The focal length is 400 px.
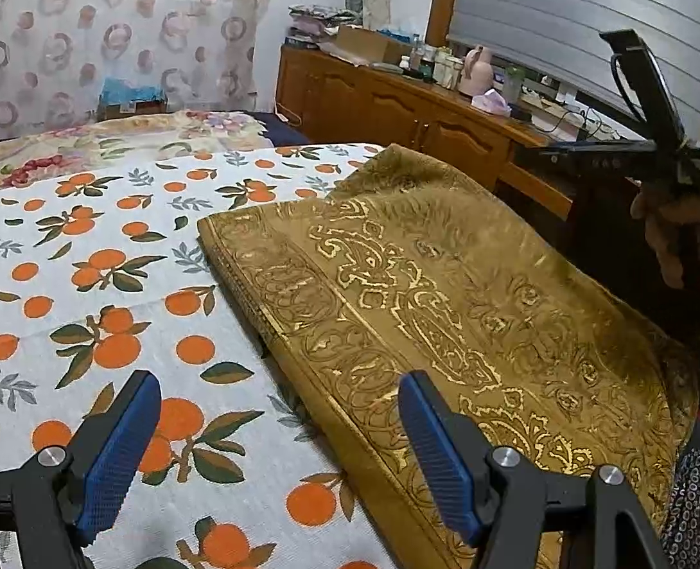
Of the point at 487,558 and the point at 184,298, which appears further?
the point at 184,298

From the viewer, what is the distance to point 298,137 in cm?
137.6

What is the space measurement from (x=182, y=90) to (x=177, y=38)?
0.305 meters

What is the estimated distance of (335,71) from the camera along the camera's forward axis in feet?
6.045

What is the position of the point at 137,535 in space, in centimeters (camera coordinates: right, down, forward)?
(-8.0, 10.3, 12.0)

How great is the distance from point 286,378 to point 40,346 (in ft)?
0.464

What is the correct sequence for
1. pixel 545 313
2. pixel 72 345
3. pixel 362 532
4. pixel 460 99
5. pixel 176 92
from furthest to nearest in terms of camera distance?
pixel 176 92 > pixel 460 99 > pixel 545 313 > pixel 72 345 > pixel 362 532

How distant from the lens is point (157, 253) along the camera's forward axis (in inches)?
10.03

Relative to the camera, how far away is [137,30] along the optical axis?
4.883 ft

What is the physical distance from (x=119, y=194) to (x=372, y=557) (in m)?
0.335

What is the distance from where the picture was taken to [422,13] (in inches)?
70.57

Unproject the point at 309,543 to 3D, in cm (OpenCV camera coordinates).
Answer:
(-1.3, 10.9, 14.2)

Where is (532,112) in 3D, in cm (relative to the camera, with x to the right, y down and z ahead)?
(85.3, -75.1, 154.1)

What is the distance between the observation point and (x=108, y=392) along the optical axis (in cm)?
16.6

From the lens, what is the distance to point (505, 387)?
8.45 inches

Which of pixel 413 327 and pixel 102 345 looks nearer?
pixel 102 345

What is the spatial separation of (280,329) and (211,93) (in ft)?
7.174

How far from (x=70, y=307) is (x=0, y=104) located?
1988 millimetres

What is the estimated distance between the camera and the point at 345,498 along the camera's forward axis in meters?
0.163

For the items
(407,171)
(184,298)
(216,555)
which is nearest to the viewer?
(216,555)

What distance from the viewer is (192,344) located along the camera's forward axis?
0.206 m

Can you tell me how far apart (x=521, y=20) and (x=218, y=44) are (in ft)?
5.238
